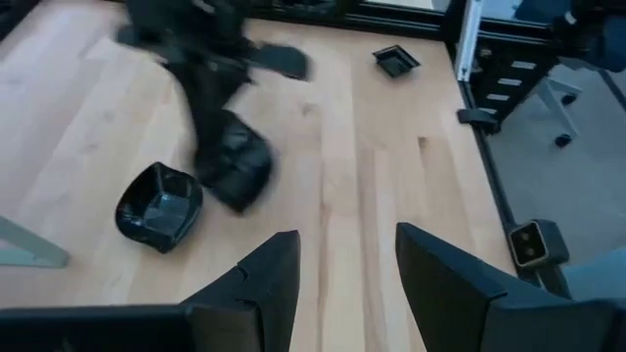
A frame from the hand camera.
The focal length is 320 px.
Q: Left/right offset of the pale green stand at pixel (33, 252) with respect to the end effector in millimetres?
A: left by 260
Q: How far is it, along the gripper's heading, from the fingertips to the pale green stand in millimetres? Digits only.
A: 141
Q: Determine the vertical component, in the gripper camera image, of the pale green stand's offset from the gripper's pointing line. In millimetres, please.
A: down by 100
